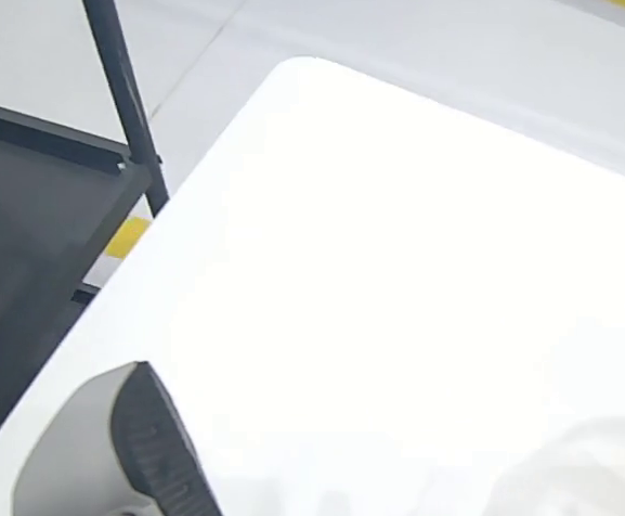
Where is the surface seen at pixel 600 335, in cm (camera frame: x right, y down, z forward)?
(17.1, 4.2, 28.5)

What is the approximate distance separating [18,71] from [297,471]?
1366mm

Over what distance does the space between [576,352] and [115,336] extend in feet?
0.824

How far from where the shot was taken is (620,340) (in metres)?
0.283

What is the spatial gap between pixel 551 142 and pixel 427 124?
111.9 centimetres

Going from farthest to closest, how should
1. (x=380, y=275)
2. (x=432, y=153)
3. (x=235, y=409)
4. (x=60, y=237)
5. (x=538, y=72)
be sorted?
1. (x=538, y=72)
2. (x=60, y=237)
3. (x=432, y=153)
4. (x=380, y=275)
5. (x=235, y=409)

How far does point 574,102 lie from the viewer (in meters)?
1.459

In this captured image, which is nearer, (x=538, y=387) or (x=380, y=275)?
(x=538, y=387)

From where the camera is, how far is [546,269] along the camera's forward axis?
12.38 inches

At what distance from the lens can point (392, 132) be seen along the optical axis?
38.2 cm

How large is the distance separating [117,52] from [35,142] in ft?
0.609

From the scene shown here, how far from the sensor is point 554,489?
0.228 meters

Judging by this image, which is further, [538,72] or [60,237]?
[538,72]

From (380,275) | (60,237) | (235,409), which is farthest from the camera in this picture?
(60,237)

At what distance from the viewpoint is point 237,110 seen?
4.343 feet

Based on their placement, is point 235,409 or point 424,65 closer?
point 235,409

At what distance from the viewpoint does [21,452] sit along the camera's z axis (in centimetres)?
24.0

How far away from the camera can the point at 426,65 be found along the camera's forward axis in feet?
4.877

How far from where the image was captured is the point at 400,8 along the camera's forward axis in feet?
5.373

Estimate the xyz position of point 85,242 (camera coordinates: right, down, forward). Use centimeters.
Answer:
(-22.5, -1.3, 57.7)

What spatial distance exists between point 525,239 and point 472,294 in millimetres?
62

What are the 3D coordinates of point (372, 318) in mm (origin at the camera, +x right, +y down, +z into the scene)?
(33, 32, 289)
